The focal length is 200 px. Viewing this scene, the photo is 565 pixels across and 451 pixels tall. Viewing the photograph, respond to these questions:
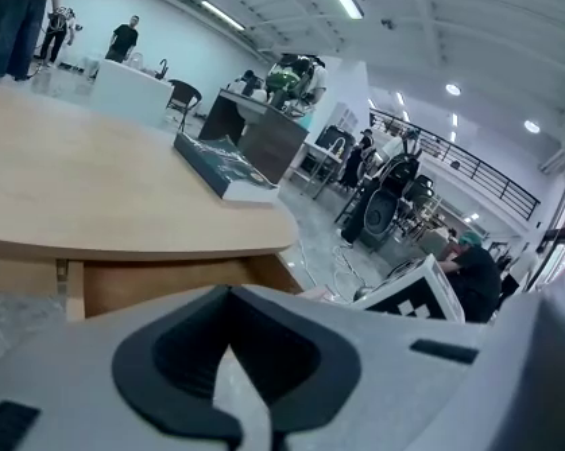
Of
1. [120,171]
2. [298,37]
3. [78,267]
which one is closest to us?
[78,267]

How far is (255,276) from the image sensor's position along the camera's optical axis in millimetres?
408

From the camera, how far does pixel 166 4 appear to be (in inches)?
91.39

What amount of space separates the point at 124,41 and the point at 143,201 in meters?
5.044

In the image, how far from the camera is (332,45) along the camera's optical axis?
3004 millimetres

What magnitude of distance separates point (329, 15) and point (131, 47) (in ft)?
13.151

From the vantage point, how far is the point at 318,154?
3.257 meters

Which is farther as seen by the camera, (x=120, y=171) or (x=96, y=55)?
(x=96, y=55)

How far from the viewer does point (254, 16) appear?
3036 mm

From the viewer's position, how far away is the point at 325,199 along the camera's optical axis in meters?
3.531

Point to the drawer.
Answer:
(162, 283)

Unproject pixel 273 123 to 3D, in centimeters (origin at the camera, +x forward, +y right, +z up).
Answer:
(122.5, -3.9, 66.4)

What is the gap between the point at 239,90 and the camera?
136.2 cm

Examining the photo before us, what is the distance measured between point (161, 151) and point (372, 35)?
3.961 meters

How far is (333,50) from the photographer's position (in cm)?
314.6

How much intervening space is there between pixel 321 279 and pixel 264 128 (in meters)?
1.065

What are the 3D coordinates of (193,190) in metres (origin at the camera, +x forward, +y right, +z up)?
(0.325, -0.153, 0.059)

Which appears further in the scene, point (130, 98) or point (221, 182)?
point (130, 98)
